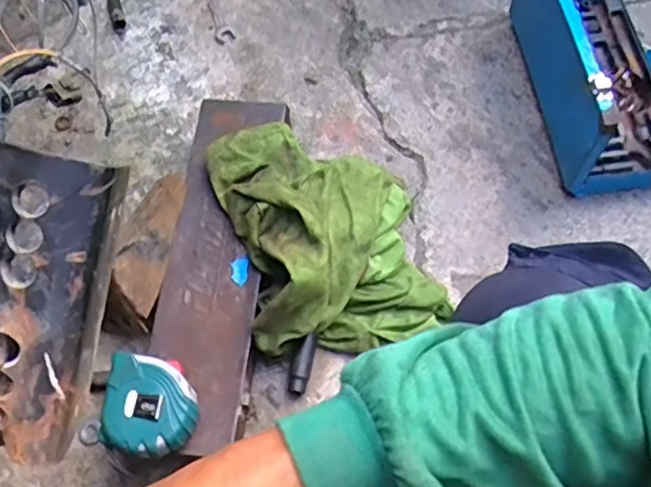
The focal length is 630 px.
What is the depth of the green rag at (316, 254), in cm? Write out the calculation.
Edges: (287, 125), (350, 354)
Physical size: about 26.3 cm
Size in the image = sqrt((350 - 287)^2 + (354 - 125)^2) = 238 px
Distance = focal length * physical size / size in the image = 630 * 26.3 / 238 = 69.6 cm
